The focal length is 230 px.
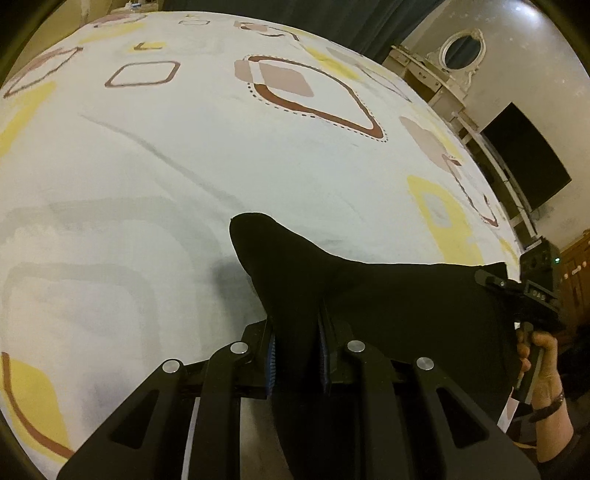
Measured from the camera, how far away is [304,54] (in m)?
0.453

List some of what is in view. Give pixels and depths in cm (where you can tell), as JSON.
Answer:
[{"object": "black pants", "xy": [387, 295]}, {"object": "bedsheet", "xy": [176, 154], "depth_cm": 15.8}]

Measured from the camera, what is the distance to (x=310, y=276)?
0.392ft

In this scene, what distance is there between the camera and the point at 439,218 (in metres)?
0.289

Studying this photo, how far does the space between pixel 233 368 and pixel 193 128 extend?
8.11 inches

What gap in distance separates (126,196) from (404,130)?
1.698ft

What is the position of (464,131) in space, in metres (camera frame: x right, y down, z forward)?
(1.517, -1.047, 1.449)

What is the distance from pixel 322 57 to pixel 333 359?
760 millimetres

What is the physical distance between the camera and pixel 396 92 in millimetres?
662

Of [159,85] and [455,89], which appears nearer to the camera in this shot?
[159,85]

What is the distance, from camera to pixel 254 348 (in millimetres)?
80

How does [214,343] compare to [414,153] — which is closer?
[214,343]

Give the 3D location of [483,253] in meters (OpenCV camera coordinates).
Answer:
(0.357, 0.014, 0.326)

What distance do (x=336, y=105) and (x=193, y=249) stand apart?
0.335 metres

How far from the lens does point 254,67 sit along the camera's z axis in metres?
0.296

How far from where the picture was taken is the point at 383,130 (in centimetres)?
35.5

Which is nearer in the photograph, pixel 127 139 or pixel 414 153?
pixel 127 139

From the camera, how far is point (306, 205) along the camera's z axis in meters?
0.187
